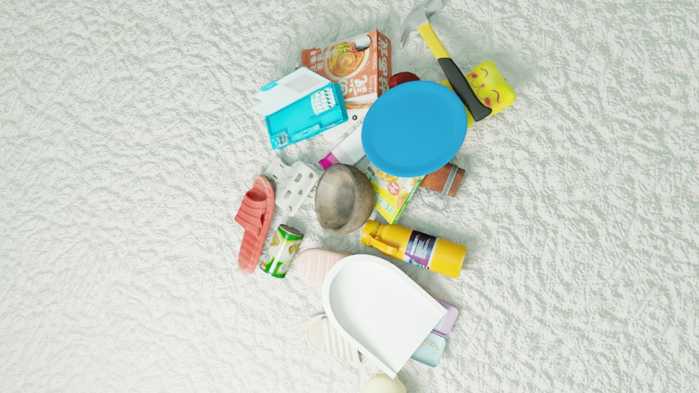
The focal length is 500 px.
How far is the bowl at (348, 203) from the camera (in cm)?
114.4
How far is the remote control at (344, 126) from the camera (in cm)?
120.1
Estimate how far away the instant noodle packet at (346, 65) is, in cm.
118.2
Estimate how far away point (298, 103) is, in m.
1.117
